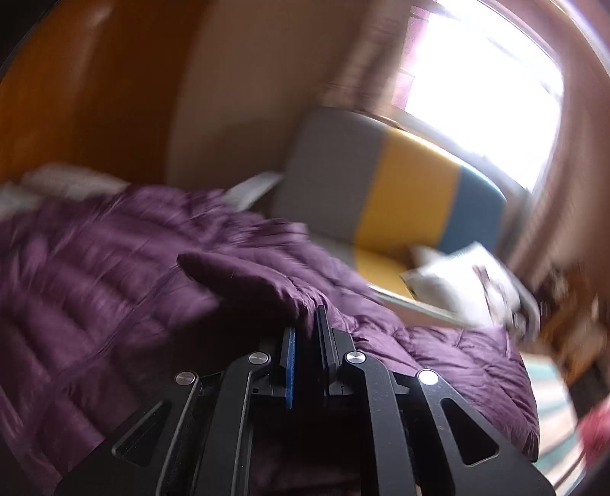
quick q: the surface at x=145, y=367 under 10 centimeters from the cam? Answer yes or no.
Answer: no
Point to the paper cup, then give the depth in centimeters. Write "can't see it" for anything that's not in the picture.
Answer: can't see it
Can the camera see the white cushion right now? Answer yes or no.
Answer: yes
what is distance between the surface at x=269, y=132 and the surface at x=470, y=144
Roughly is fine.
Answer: about 121 centimeters
